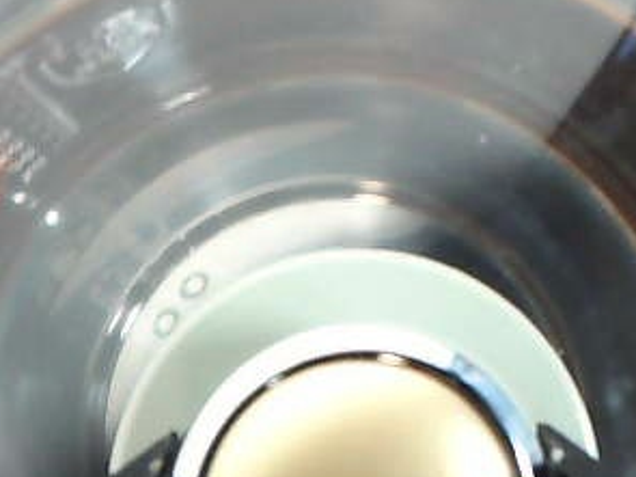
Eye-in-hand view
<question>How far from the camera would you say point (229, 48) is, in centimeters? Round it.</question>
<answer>21 cm</answer>
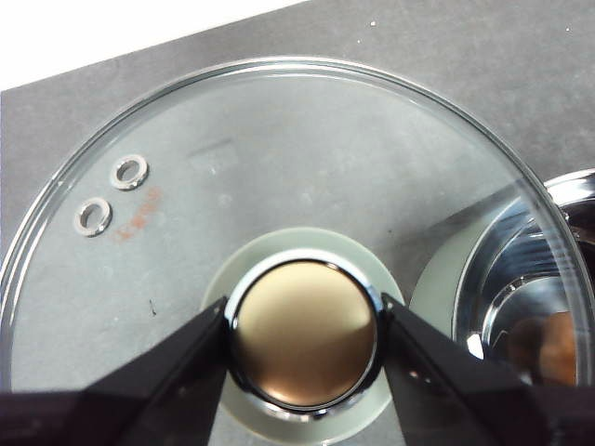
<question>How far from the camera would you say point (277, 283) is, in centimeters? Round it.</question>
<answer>11 cm</answer>
